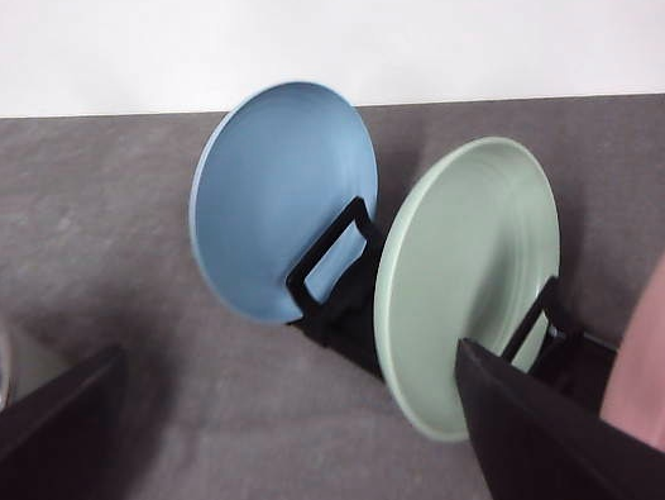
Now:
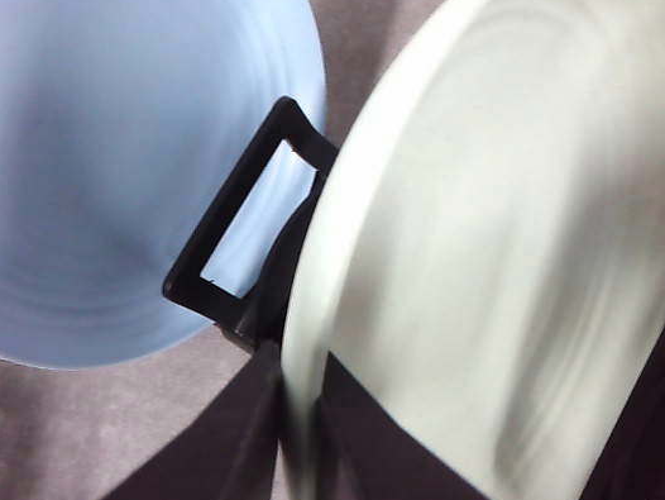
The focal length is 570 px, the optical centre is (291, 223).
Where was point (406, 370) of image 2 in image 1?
[418, 282]
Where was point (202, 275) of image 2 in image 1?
[305, 281]
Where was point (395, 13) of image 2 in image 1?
[415, 172]
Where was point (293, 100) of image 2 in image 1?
[362, 199]
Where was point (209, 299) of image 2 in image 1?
[305, 297]
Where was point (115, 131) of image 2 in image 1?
[273, 199]
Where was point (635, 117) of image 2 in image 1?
[521, 208]
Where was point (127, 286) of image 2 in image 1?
[261, 283]
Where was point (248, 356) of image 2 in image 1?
[316, 343]
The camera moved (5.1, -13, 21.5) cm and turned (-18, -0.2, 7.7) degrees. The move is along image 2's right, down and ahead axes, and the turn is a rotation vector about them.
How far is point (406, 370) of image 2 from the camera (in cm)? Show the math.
Same point in image 1: (418, 282)
Lens distortion: small
Corrected for the turn = (418, 282) rotated by (18, 0.2, -7.7) degrees = (418, 83)
Parallax in y = 83 - 370 = -287 px
Pixels from centre = 83 - 223 = -140 px
Depth = (focal length * move down - pixels from centre * move ahead) / parallax = (570 * (-13) - (-140) * 21.5) / (-287) = (-7410 - (-3010)) / (-287) = -4400 / (-287) = 15.3 cm
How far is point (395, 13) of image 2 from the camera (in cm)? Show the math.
Same point in image 1: (415, 172)
Lens distortion: small
Corrected for the turn = (415, 172) rotated by (18, 0.2, -7.7) degrees = (407, -38)
Parallax in y = -38 - 13 = -51 px
Pixels from centre = -38 - 223 = -261 px
Depth = (focal length * move down - pixels from centre * move ahead) / parallax = (570 * (-13) - (-261) * 21.5) / (-51) = (-7410 - (-5611.5)) / (-51) = -1798.5 / (-51) = 35.3 cm
